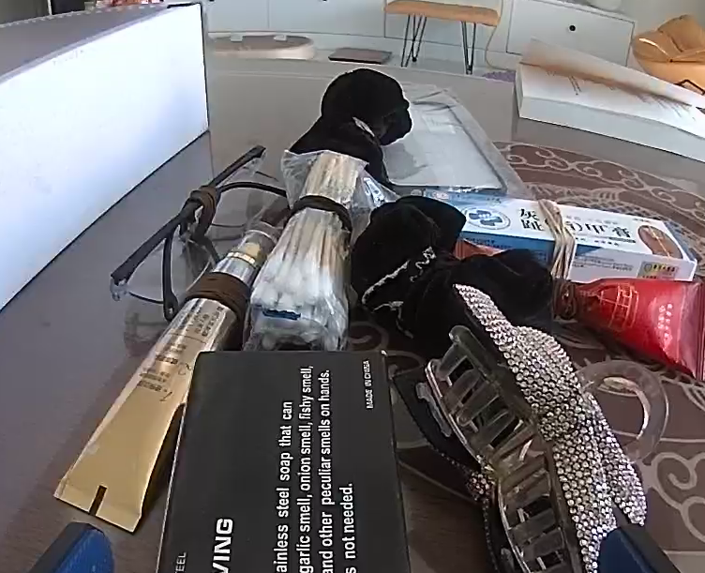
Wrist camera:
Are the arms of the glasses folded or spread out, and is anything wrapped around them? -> The glasses are folded, with a brown hair tie wrapped around them.
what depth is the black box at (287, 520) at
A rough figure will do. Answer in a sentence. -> Its depth is about 12 cm.
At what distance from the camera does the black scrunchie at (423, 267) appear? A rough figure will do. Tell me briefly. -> 21 cm.
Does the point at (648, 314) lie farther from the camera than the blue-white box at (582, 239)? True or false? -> false
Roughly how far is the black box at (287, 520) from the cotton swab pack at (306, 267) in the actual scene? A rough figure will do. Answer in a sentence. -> I get 10 cm.
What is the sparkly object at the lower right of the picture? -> It is a hair claw clip covered in rhinestones.
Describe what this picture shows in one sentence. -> A table holds a cluttered group of small items, including a black box, squeeze tubes, a bag of cotton swabs, glasses, black scrunchies and a sparkly hair clip, with furniture in the background.
